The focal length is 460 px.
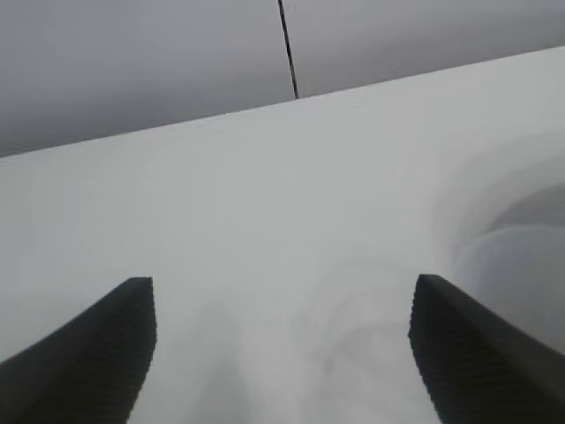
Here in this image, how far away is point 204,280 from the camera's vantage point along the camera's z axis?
0.31 meters

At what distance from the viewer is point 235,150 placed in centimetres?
41.4

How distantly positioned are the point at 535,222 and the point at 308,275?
14.7cm

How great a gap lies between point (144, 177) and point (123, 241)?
0.08 metres

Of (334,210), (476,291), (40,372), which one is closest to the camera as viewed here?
(40,372)

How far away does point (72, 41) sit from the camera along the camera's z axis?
0.49 m

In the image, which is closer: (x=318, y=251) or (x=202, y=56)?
(x=318, y=251)

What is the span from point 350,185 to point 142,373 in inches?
10.13

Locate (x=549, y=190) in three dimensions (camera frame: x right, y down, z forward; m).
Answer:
(0.174, -0.007, 0.306)

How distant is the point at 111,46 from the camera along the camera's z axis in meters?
0.50

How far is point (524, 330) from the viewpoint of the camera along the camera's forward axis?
241mm

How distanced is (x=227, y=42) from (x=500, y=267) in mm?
369

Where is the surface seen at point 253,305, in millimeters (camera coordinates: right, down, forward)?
(-22, 66, 287)

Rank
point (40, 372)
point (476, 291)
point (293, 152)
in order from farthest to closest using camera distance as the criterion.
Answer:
point (293, 152), point (476, 291), point (40, 372)

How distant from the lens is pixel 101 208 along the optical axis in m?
0.39

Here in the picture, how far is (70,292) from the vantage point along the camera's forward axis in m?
0.33

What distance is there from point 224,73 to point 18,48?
8.60 inches

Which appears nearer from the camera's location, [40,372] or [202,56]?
[40,372]

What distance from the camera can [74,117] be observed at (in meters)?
0.55

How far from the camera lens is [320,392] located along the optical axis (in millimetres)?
239

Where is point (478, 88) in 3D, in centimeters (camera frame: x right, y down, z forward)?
(17.1, -10.0, 41.1)

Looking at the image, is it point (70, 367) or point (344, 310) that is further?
point (344, 310)

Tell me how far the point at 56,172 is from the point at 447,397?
17.40 inches
